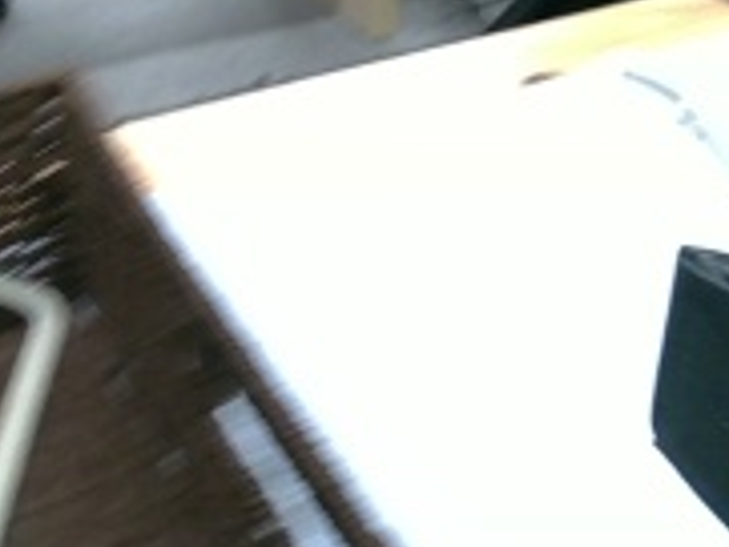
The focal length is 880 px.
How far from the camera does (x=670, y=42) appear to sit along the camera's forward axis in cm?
71.3

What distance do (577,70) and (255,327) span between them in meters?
0.334

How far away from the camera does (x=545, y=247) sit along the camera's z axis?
0.477 m

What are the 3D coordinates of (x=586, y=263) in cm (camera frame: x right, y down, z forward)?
(11.0, -0.6, 47.2)

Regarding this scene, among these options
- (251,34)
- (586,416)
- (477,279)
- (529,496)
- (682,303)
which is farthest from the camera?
(251,34)

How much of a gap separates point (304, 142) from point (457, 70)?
0.493 ft

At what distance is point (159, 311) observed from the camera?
0.287m

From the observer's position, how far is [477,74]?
64.5 centimetres

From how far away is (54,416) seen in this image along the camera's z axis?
346 millimetres

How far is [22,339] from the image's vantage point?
14.56 inches

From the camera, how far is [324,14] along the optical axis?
1.969 meters

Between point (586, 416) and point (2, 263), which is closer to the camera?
point (2, 263)

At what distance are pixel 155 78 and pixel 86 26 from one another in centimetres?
27.2

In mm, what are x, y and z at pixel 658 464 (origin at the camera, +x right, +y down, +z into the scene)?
(116, 77, 382)

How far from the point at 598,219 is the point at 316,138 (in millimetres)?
176

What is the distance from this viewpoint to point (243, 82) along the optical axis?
171.1 cm

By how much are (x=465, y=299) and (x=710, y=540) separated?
0.144 meters

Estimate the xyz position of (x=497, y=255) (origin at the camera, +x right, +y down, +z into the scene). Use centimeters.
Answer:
(6.6, -1.0, 46.9)

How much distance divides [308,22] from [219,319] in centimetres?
178.5

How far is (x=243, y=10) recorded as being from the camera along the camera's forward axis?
194.3cm

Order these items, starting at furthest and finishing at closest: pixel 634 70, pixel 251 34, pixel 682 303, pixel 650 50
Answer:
1. pixel 251 34
2. pixel 650 50
3. pixel 634 70
4. pixel 682 303

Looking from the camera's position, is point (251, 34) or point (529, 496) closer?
point (529, 496)

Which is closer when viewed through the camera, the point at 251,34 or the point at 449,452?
the point at 449,452
